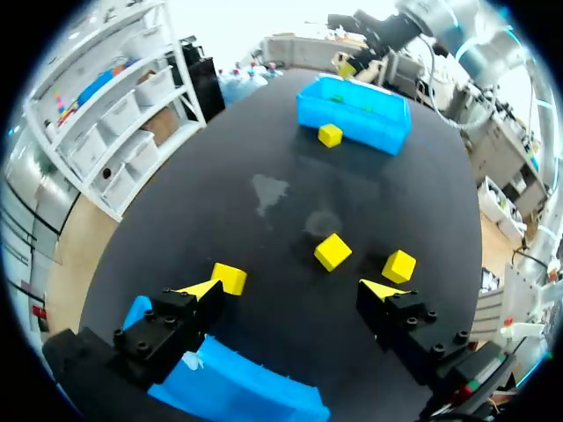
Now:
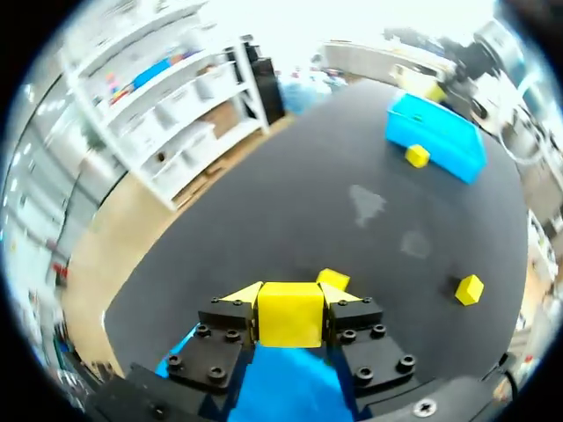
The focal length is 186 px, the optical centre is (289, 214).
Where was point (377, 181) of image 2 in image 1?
[282, 167]
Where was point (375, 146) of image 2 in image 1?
[286, 132]
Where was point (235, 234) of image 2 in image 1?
[154, 237]
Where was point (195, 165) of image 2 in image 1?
[140, 176]
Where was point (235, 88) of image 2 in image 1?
[174, 92]
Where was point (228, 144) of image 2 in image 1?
[169, 150]
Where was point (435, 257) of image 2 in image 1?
[351, 236]
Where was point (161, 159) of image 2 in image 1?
[107, 175]
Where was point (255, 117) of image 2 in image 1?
[196, 119]
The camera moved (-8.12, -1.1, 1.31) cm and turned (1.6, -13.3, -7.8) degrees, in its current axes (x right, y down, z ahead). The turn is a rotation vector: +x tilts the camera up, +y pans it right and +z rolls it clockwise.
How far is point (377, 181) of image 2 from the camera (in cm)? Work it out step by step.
Match in image 1: (282, 167)
Lens distortion: too large to triangulate
Depth by eye: about 28.8 cm
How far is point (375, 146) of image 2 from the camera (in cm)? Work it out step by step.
Match in image 1: (286, 132)
Lens distortion: too large to triangulate
Depth by eye: about 33.5 cm
